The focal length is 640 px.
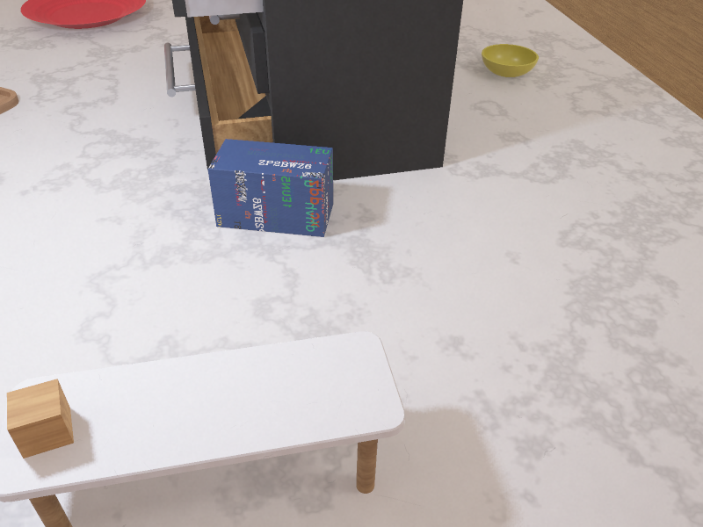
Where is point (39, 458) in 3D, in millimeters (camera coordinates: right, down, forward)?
(-184, 115, 376)

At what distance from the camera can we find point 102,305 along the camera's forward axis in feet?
1.903

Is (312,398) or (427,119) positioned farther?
(427,119)

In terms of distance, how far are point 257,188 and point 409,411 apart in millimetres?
272

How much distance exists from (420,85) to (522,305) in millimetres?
268

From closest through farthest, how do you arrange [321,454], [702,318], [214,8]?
[321,454] → [702,318] → [214,8]

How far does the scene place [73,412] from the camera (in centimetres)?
40.2

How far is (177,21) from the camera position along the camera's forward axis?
3.721 feet

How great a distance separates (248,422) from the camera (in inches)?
15.64

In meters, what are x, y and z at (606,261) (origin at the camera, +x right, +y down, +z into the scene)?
(0.256, -0.002, 0.639)

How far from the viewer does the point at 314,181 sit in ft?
2.028

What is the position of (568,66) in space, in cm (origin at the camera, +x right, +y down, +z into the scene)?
(34.2, -31.2, 100.8)

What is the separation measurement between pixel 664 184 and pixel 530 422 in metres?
0.408

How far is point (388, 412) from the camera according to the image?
1.329 feet

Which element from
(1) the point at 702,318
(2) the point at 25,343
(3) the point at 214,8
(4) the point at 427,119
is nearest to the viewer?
(2) the point at 25,343

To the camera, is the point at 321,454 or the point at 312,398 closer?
the point at 312,398

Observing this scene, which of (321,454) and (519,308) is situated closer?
(321,454)

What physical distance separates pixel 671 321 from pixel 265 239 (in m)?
0.394

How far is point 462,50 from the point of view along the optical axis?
1.051m

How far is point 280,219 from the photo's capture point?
65.3 centimetres

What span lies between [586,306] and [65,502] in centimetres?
45.6

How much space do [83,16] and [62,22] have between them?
1.59 inches

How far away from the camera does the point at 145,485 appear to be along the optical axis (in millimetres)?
444
